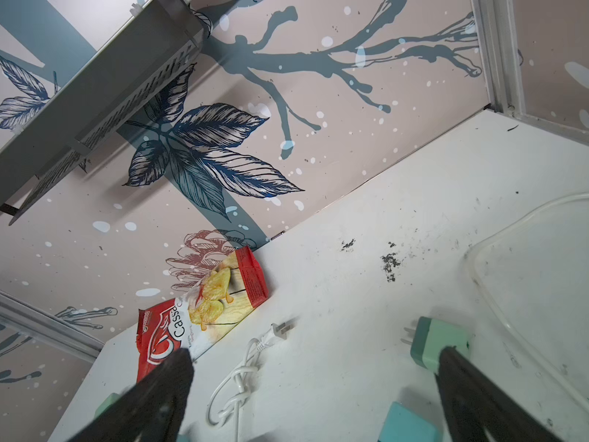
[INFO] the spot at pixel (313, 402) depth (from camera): 29.0 cm
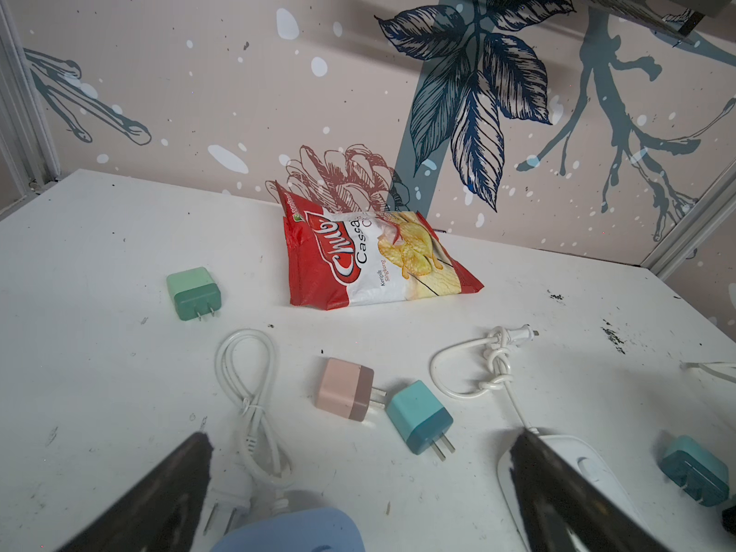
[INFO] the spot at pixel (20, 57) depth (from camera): 38.9 cm
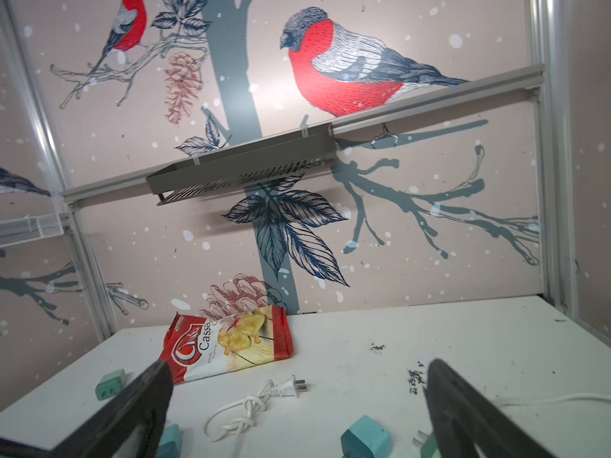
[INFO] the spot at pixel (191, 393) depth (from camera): 46.9 cm
